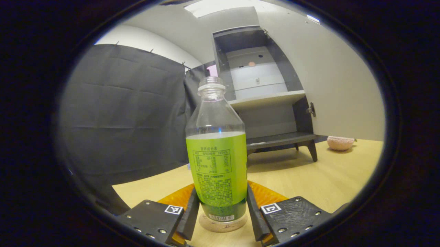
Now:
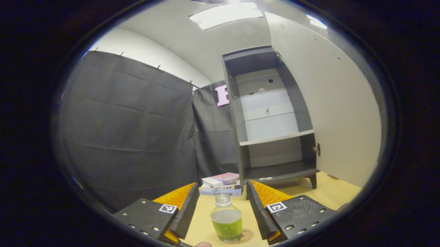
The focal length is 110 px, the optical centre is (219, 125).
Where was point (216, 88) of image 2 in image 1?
[207, 67]
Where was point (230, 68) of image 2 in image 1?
[219, 43]
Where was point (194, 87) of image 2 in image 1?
[186, 68]
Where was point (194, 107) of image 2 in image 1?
[186, 85]
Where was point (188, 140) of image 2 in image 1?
[179, 116]
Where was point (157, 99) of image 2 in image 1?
[149, 78]
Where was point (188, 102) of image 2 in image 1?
[180, 81]
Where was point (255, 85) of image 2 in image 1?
[245, 60]
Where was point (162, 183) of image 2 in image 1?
[152, 162]
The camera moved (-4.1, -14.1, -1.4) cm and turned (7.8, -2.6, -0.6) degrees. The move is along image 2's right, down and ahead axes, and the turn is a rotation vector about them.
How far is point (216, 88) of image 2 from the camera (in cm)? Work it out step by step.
Same point in image 1: (207, 67)
Lens distortion: too large to triangulate
Depth ~ 155.9 cm
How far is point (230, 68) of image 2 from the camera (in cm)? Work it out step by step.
Same point in image 1: (219, 43)
Lens distortion: too large to triangulate
Depth ~ 76.9 cm
